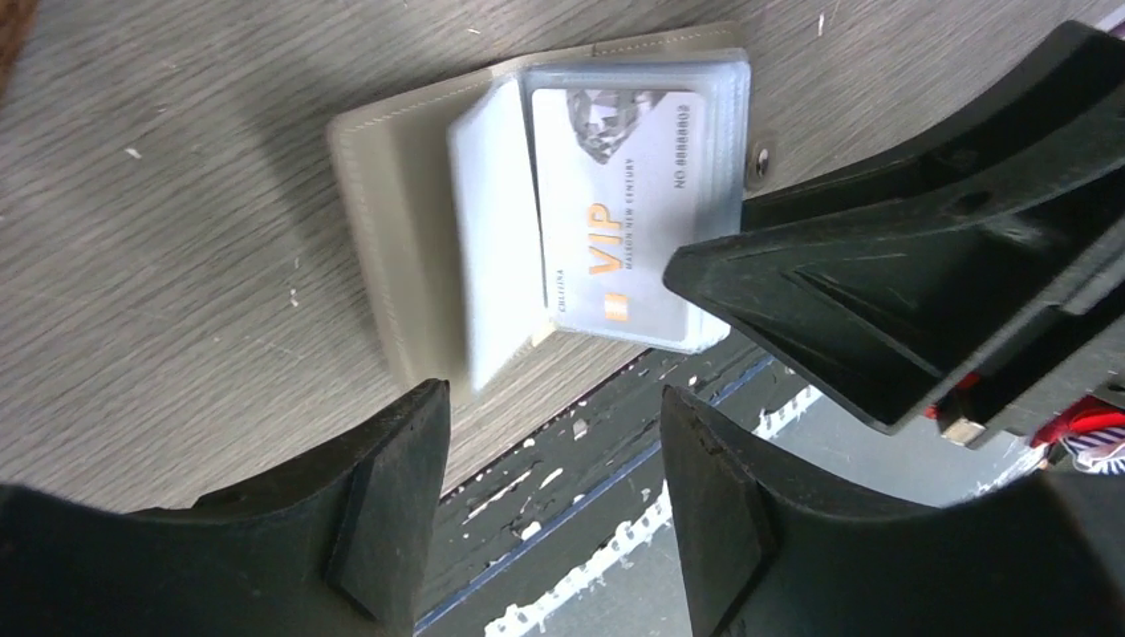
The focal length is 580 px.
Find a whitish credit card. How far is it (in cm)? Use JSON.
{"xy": [618, 138], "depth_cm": 18.0}
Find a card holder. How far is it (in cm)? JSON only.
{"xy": [388, 145], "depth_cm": 17.7}
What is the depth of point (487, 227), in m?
0.188
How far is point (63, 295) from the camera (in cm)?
15.4
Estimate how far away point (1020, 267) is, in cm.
13.5
